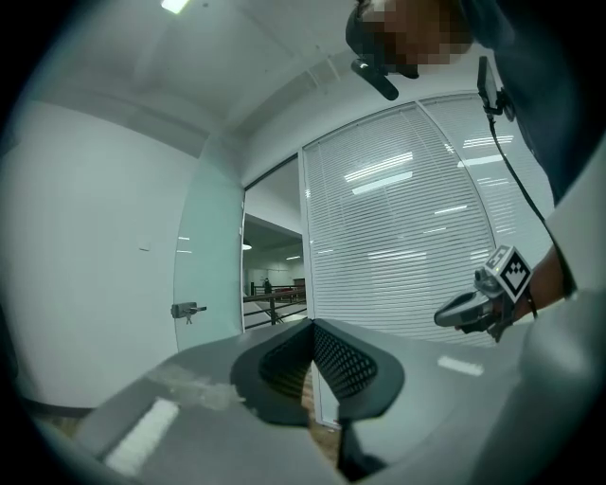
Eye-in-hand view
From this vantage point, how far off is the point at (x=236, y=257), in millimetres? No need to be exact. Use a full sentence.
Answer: The point at (x=236, y=257) has a depth from the camera of 1391 mm.
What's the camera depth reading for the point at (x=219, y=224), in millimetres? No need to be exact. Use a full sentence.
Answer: In this image, the depth of the point at (x=219, y=224) is roughly 1094 mm.
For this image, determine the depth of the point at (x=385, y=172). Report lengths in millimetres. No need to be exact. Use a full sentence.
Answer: In this image, the depth of the point at (x=385, y=172) is roughly 785 mm.
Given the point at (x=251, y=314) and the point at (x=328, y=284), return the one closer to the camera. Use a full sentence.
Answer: In the depth comparison of the point at (x=251, y=314) and the point at (x=328, y=284), the closer one is the point at (x=328, y=284).
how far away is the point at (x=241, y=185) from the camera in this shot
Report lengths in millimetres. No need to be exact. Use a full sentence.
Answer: The distance between the lens and the point at (x=241, y=185) is 1614 mm.
